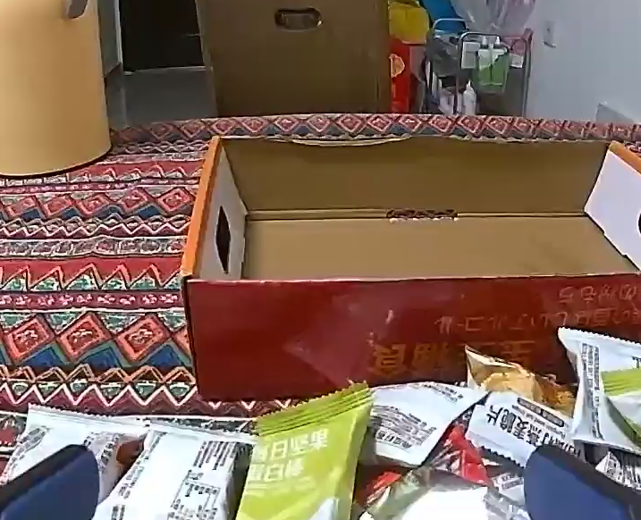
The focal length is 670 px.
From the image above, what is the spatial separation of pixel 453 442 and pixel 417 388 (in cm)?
4.3

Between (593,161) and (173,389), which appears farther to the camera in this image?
(593,161)

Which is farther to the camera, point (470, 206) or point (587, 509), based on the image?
point (470, 206)

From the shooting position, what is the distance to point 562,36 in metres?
1.86

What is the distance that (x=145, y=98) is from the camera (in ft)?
12.88

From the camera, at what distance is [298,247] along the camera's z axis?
486 mm

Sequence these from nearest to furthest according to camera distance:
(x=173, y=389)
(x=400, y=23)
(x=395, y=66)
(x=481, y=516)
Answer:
(x=481, y=516) < (x=173, y=389) < (x=395, y=66) < (x=400, y=23)

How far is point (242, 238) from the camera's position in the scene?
0.48 metres

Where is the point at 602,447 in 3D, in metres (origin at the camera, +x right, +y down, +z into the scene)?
(0.121, 0.079, 0.261)

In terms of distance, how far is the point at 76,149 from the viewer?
2.119ft

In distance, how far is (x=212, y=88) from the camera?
1.22 metres

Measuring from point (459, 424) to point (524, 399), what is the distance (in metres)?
0.03

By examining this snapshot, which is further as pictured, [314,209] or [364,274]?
[314,209]

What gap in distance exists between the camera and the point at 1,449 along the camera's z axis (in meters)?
0.29

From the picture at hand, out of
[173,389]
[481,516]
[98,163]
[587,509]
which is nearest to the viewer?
[587,509]

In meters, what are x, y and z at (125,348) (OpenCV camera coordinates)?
(-0.112, 0.051, 0.372)

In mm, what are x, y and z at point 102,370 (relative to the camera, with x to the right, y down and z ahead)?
(-121, 60, 352)

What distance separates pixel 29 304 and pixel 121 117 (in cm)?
334.2

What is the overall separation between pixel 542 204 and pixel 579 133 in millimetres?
305

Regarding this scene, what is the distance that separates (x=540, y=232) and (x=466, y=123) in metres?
0.29

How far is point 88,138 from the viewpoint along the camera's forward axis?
656 millimetres

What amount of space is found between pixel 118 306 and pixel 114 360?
0.06m

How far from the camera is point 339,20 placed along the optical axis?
1278 mm
